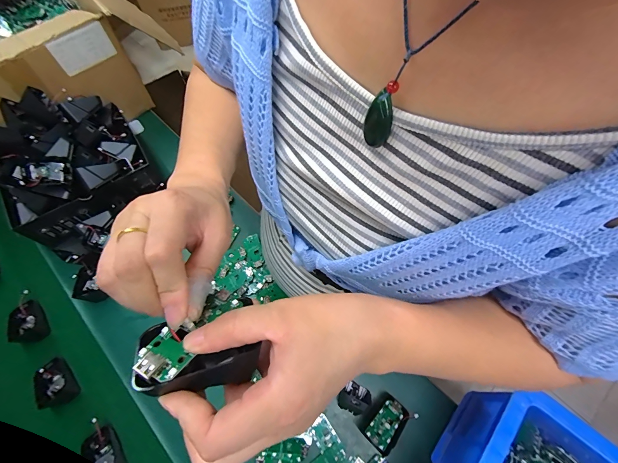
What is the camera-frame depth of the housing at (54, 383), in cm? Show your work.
Opposite edges: (35, 402), (77, 381)
Real size across the view ≈ 7.3 cm
Size in the image = √((77 - 35)² + (402 - 381)²) = 47 px
Focal length ≈ 300 px
Distance = focal length × real size / size in the image = 300 × 7.3 / 47 = 46.6 cm
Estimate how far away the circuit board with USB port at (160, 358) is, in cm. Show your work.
Opposite edges: (180, 339), (142, 378)
Real size across the view ≈ 3.0 cm
Size in the image = √((180 - 142)² + (378 - 339)²) = 54 px
Distance = focal length × real size / size in the image = 300 × 3.0 / 54 = 16.7 cm
